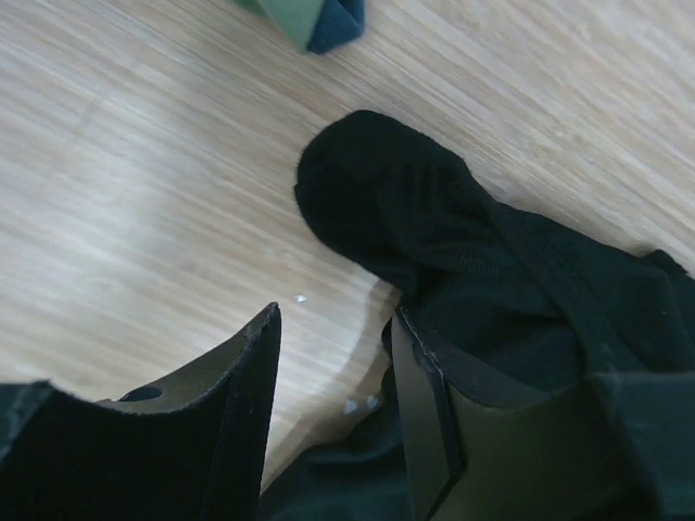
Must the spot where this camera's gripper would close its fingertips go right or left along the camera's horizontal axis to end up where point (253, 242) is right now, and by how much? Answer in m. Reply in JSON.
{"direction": "left", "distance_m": 0.035}

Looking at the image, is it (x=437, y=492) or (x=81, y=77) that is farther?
(x=81, y=77)

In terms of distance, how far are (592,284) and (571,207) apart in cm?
3.6

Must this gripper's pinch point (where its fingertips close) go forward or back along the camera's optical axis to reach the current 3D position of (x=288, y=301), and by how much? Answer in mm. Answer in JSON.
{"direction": "forward", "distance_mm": 33}

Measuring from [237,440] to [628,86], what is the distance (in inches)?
7.62

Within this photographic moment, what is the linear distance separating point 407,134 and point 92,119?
4.57 inches

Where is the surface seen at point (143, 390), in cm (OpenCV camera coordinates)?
(-3.7, 2.3, 7.7)

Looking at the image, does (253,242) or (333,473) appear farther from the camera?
(333,473)

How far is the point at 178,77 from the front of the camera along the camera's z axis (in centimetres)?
15.2

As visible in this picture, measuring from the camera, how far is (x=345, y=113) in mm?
162

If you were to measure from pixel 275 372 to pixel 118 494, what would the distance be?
0.082m

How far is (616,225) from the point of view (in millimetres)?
189

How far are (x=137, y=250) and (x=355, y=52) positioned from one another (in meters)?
0.113

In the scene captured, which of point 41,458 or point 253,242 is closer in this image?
point 41,458

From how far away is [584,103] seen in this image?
0.562 ft

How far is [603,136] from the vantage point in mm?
176

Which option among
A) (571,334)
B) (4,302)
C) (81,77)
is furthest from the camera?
(571,334)

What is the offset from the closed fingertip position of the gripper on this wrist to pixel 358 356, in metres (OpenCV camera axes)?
(0.008, 0.024, 0.045)

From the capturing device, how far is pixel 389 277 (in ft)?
0.591

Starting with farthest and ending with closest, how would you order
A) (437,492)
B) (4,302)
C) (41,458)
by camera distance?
1. (4,302)
2. (437,492)
3. (41,458)

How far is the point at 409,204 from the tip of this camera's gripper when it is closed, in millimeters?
55

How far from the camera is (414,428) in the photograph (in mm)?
99

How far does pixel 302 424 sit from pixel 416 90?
0.155 m

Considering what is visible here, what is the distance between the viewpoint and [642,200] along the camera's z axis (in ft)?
0.613

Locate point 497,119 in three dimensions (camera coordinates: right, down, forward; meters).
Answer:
(0.060, -0.057, 0.169)

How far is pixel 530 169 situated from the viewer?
0.581ft

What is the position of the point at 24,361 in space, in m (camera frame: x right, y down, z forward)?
(-0.136, 0.042, 0.177)
